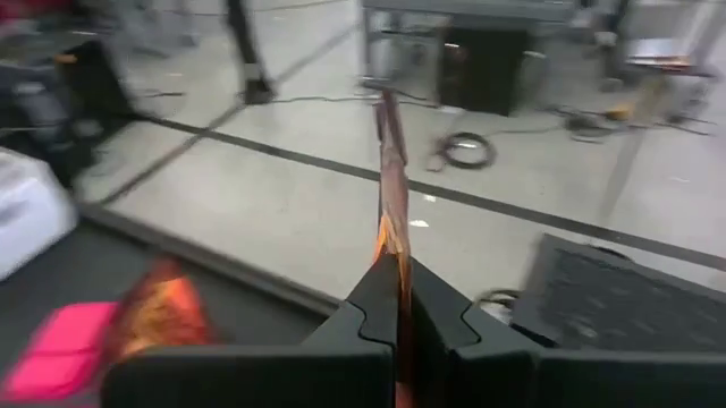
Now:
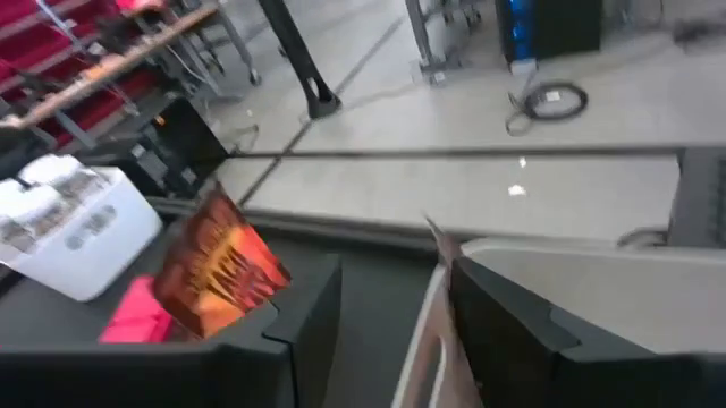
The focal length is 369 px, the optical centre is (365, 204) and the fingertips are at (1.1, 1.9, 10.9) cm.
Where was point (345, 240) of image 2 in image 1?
[255, 288]
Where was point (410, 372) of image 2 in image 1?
out of view
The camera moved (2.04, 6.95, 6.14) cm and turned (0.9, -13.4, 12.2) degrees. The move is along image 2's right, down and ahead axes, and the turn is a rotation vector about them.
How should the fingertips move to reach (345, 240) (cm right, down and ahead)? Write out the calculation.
In image 1: (255, 288)
Lens distortion: small
Without the rotation = (255, 288) rotated by (-0.9, 13.4, -12.2) degrees = (363, 303)
Parallax in y = 303 − 240 = 63 px
Pixels from centre = 303 − 204 = 99 px
Depth = (focal length × move down − pixels from centre × move ahead) ÷ parallax = (369 × 6.95 − 99 × 6.14) ÷ 63 = (2564.55 − 607.86) ÷ 63 = 1956.69 ÷ 63 = 31.1 cm
Right of the camera = (x − centre x) × depth ÷ focal length = (345 − 365) × 31.1 ÷ 369 = -1.7 cm
Down from the camera = (y − centre y) × depth ÷ focal length = (240 − 204) × 31.1 ÷ 369 = 3.0 cm
Offset = (right, down, depth) − fingertips = (-1.7, 3.0, 31.1) − (1.1, 1.9, 10.9) = (-2.8, 1.1, 20.2) cm
Between the fingers? no
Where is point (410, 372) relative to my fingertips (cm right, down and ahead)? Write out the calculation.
In image 1: out of view, so can't triangulate
Depth ≈ 13.9 cm
Right of the camera = (x − centre x) × depth ÷ focal length = (410 − 365) × 13.9 ÷ 369 = 1.7 cm
Down from the camera = (y − centre y) × depth ÷ focal length = (372 − 204) × 13.9 ÷ 369 = 6.3 cm
Offset = (right, down, depth) − fingertips = (1.7, 6.3, 13.9) − (1.1, 1.9, 10.9) = (0.6, 4.4, 3.0) cm
Between the fingers? no
